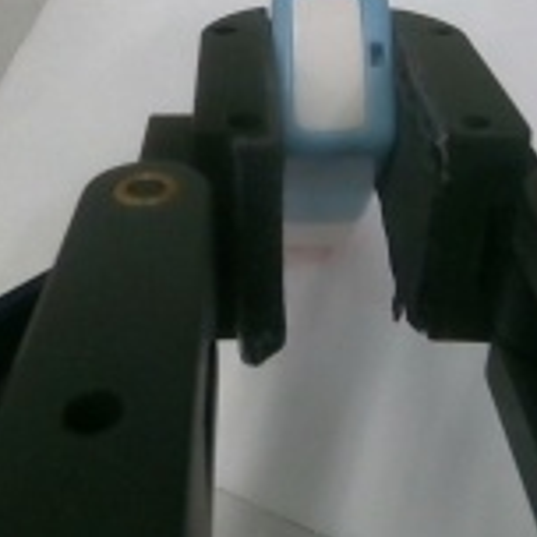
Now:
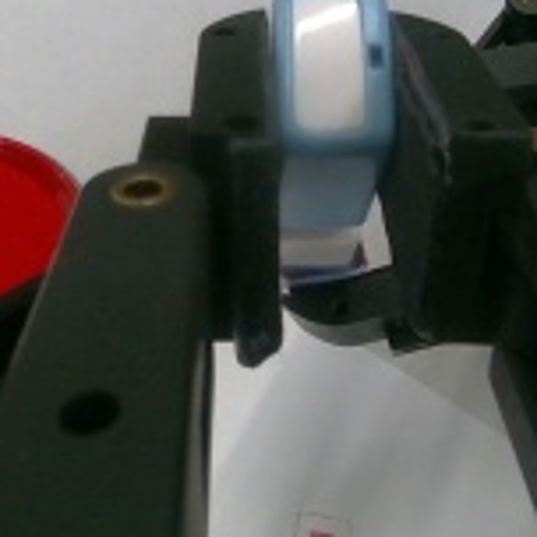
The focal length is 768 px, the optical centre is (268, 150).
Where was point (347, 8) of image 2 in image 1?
moved
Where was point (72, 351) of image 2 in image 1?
on the gripper
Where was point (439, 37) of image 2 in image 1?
on the gripper
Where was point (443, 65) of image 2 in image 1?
on the gripper
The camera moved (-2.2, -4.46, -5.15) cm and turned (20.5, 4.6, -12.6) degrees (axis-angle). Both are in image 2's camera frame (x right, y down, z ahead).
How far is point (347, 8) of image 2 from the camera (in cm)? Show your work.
In image 1: it moved, so can't triangulate
Depth: about 10.9 cm
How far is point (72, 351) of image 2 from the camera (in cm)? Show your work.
In image 1: it moves with the camera, so can't triangulate
Depth: about 5.9 cm
